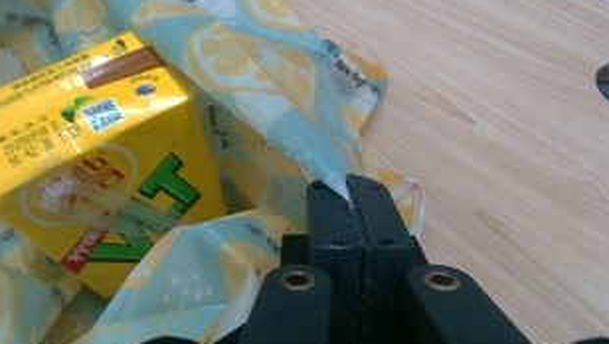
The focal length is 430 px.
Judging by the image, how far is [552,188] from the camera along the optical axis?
0.797ft

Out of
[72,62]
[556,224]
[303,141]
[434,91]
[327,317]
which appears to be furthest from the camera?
[434,91]

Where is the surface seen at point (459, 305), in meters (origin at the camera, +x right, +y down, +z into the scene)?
(0.023, 0.020, 0.063)

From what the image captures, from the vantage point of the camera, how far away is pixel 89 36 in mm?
174

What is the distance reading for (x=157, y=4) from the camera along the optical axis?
13.8cm

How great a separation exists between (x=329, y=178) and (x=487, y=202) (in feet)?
0.53

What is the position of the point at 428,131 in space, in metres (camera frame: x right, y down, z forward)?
(0.076, -0.025, 0.264)

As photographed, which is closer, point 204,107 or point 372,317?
point 372,317

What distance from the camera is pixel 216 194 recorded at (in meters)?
0.17

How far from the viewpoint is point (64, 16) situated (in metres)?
0.18

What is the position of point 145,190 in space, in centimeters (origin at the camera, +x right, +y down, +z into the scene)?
(-5.4, 0.6, 14.5)

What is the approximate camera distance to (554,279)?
0.701ft

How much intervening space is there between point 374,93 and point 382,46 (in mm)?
54

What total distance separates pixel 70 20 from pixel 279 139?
0.12m

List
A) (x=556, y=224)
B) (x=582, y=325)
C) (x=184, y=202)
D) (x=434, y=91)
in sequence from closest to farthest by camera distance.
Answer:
(x=184, y=202) → (x=582, y=325) → (x=556, y=224) → (x=434, y=91)

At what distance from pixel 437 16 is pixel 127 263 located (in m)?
0.28

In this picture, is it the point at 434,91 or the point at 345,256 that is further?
the point at 434,91

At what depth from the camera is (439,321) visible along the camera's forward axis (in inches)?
2.34

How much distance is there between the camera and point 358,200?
3.77 inches

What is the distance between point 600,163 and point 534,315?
110mm

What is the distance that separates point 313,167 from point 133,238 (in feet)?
0.27

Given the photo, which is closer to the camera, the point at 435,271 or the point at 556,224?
the point at 435,271

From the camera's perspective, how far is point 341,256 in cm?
8.0
